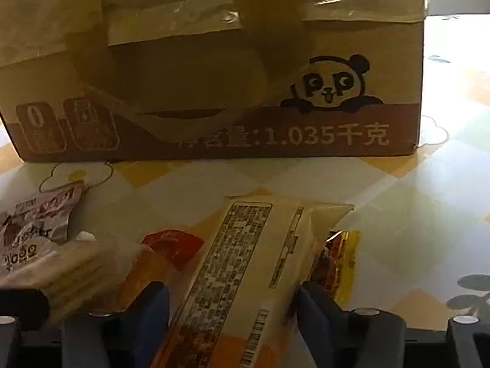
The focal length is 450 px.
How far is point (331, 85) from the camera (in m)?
0.236
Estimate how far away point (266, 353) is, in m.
0.116
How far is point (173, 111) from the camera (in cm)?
26.8
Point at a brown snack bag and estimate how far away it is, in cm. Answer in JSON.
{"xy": [217, 366], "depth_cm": 11.5}
